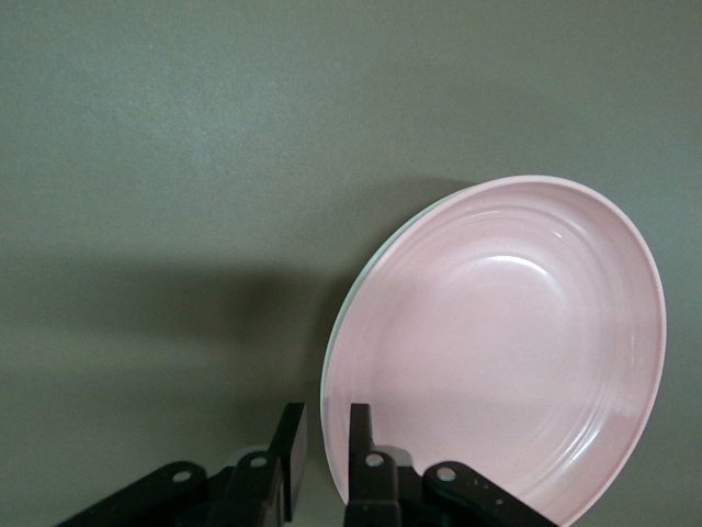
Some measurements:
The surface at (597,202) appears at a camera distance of 8 inches.
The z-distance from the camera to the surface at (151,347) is 7 inches.
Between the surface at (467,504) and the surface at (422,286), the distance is 5 inches.
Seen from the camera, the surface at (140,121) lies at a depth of 7 inches.
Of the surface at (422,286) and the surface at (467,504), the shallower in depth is the surface at (467,504).
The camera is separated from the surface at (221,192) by 7 inches.
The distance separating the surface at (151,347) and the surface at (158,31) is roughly 5 inches.
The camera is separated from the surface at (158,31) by 7 inches.
